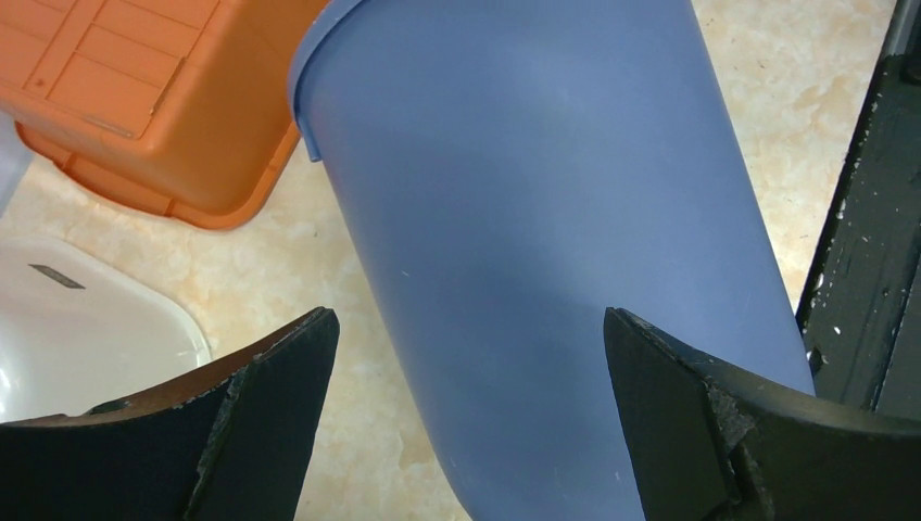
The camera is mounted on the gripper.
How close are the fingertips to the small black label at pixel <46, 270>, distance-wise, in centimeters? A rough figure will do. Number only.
42

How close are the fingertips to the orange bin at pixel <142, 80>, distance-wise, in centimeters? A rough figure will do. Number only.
34

